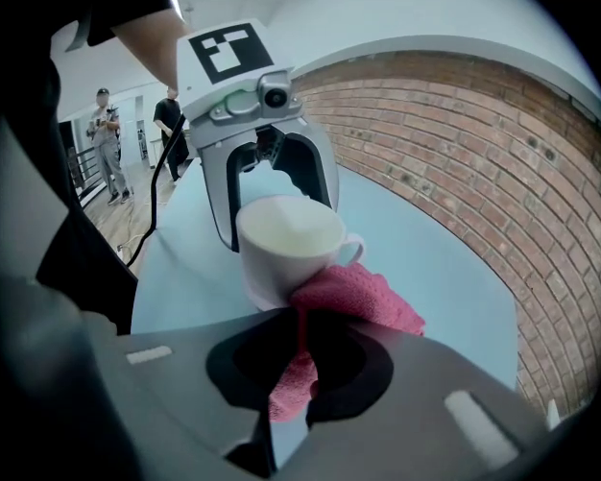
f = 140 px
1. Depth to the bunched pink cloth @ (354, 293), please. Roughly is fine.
approximately 9 cm
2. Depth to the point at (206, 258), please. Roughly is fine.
approximately 17 cm
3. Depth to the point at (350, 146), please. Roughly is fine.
approximately 70 cm
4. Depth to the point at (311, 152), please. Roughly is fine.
approximately 12 cm
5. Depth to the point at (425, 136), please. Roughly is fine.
approximately 37 cm
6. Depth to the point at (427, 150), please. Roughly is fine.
approximately 38 cm
